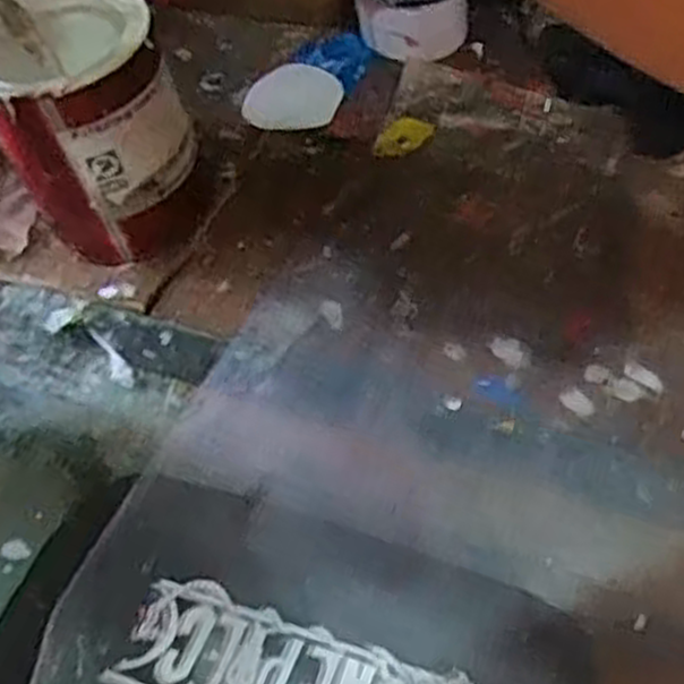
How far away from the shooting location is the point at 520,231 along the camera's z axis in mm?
563

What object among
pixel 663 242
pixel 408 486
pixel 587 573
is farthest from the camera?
pixel 663 242

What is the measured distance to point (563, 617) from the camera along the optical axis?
0.42 meters

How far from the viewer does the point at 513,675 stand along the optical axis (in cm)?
40.8

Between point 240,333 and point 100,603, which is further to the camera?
point 240,333

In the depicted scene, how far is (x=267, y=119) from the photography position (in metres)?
0.67

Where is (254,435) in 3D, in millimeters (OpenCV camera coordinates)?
(-48, 51, 509)

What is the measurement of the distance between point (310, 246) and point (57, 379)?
173mm

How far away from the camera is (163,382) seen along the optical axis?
541 mm

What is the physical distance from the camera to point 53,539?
0.49 meters

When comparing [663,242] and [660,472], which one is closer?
[660,472]

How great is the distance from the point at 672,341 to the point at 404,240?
0.18m

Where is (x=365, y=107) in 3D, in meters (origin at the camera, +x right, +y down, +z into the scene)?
(0.017, -0.169, 0.642)

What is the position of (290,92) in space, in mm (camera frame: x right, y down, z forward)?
(-37, -187, 671)

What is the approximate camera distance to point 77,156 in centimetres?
52.4

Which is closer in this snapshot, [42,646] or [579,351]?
[42,646]

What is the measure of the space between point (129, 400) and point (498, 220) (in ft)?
0.83

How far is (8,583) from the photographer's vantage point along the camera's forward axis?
0.48 metres

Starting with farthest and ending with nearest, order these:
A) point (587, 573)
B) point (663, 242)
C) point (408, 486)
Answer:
point (663, 242)
point (408, 486)
point (587, 573)

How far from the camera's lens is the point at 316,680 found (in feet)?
1.39

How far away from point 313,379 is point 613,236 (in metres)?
0.20

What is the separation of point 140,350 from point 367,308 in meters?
0.14

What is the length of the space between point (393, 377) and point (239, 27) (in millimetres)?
359
